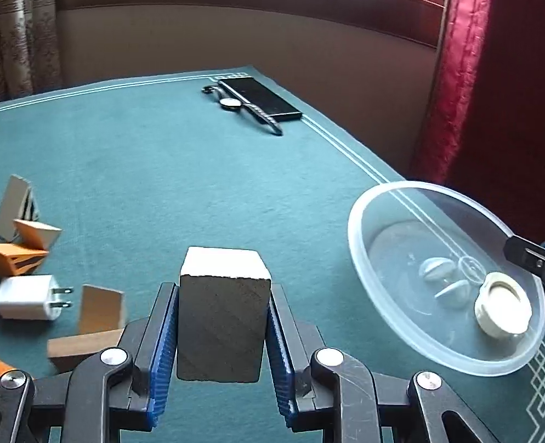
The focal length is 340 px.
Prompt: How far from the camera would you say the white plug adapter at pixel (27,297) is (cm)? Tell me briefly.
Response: Close to 17.8cm.

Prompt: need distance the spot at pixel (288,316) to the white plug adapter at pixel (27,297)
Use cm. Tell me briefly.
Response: That's roughly 18.6cm.

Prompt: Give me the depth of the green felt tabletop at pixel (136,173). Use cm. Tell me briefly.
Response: The green felt tabletop at pixel (136,173) sits about 33.5cm away.

